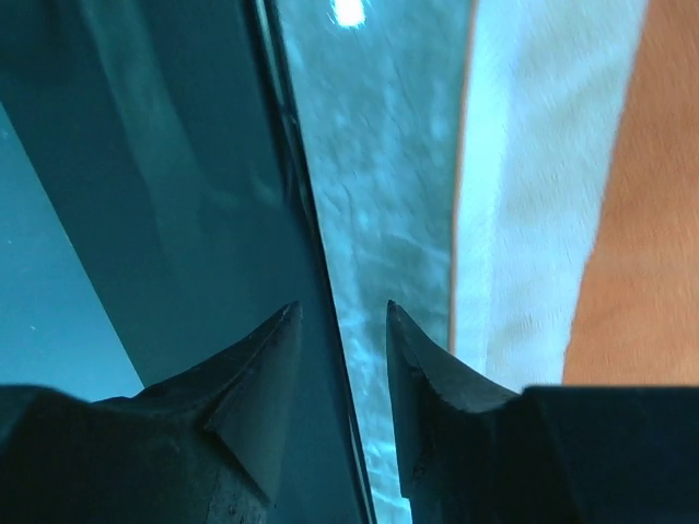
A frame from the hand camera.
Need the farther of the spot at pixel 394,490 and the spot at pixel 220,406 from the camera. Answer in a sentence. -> Comparing the spot at pixel 394,490 with the spot at pixel 220,406, the object at greater depth is the spot at pixel 394,490.
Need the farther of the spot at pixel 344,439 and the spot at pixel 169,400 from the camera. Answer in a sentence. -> Comparing the spot at pixel 344,439 with the spot at pixel 169,400, the object at greater depth is the spot at pixel 344,439.
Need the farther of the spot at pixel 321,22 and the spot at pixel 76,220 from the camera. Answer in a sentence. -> Comparing the spot at pixel 321,22 with the spot at pixel 76,220, the object at greater depth is the spot at pixel 76,220.
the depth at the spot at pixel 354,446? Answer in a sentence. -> Measured from the camera, the spot at pixel 354,446 is 0.257 m away.
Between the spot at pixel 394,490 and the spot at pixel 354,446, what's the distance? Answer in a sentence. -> Taking depth into account, the spot at pixel 394,490 and the spot at pixel 354,446 are 0.043 m apart.
